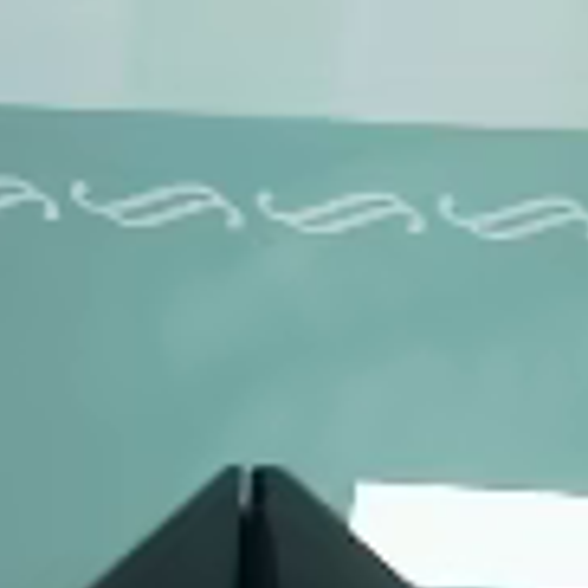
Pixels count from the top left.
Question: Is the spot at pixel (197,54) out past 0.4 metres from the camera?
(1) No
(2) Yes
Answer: (1) No

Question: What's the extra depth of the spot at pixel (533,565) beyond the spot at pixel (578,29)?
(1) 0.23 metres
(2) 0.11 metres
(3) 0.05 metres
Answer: (3) 0.05 metres

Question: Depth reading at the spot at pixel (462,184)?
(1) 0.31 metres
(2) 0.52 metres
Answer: (1) 0.31 metres

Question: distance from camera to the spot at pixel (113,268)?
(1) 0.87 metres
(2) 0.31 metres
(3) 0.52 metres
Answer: (2) 0.31 metres

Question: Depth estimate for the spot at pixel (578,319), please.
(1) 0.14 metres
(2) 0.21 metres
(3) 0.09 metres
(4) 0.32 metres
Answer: (4) 0.32 metres

